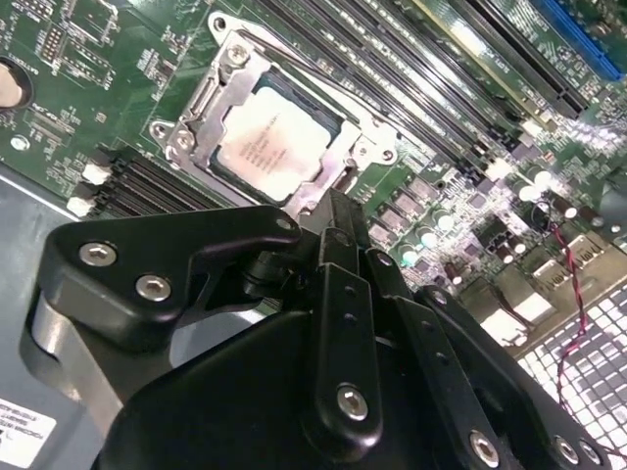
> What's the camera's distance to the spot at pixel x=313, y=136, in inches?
7.1 in
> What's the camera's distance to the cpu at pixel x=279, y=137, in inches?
7.0 in
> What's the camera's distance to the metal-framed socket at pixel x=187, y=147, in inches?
7.2 in
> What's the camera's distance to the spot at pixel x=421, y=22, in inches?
6.4 in
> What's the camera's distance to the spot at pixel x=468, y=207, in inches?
8.0 in
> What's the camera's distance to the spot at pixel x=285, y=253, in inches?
4.3 in
